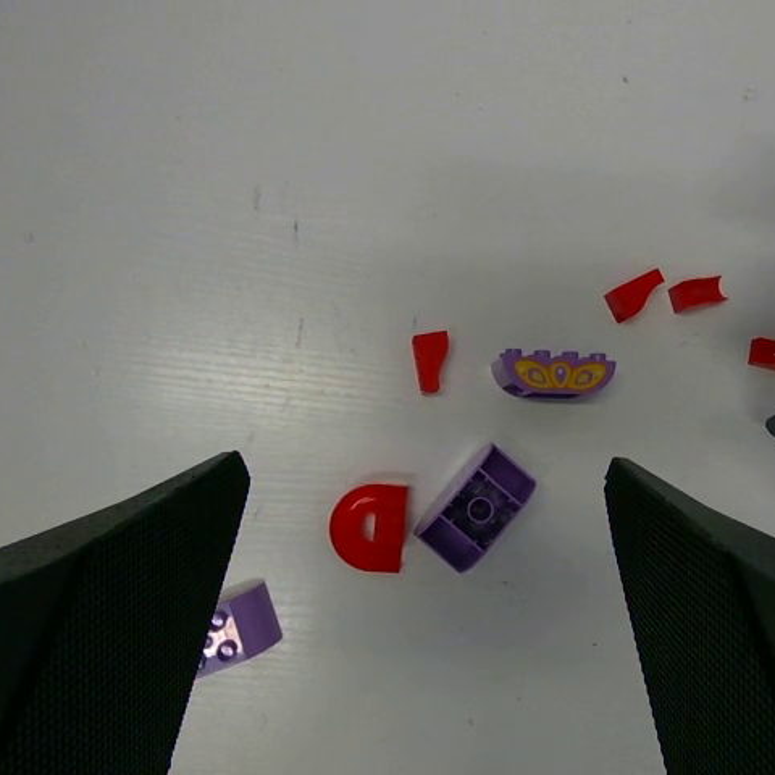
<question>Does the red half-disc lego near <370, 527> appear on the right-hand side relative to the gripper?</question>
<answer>no</answer>
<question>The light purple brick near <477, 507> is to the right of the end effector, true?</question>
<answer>yes</answer>
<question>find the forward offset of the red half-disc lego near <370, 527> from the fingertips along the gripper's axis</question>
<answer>It's 78 millimeters.</answer>
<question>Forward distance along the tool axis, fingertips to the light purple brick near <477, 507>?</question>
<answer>Something like 76 millimeters.</answer>
